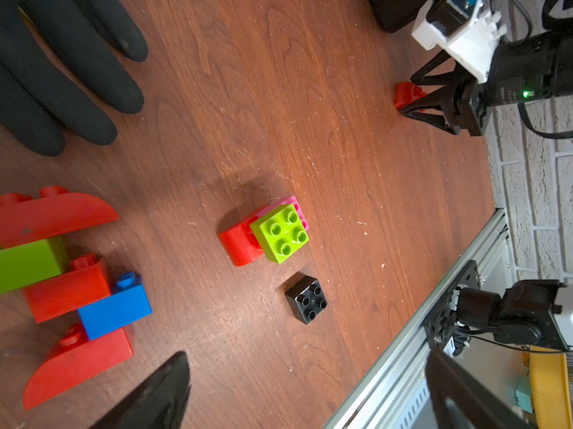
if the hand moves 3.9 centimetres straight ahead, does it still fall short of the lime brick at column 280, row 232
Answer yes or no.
Yes
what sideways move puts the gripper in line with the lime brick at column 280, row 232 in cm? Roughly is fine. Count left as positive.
+2
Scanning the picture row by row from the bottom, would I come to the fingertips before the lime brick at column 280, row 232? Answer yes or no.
Yes
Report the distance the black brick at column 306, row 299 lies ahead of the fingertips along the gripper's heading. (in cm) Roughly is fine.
12
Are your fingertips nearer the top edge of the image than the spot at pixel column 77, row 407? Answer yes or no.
Yes
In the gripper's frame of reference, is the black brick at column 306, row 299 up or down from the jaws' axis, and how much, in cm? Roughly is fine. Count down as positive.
+9
